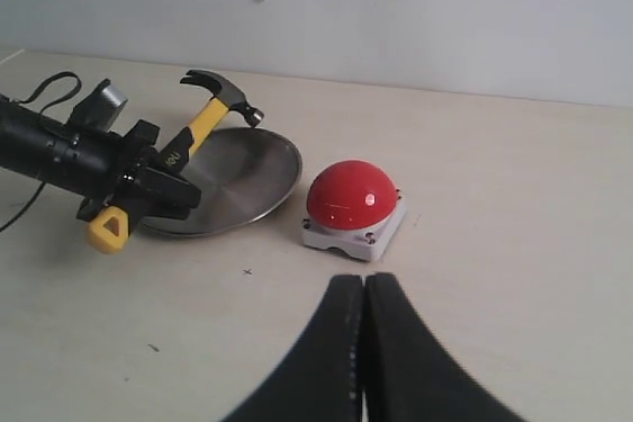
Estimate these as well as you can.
[INFO] the red button distance from lens: 52.8 centimeters
[INFO] true width of the red button: 8.8 centimeters
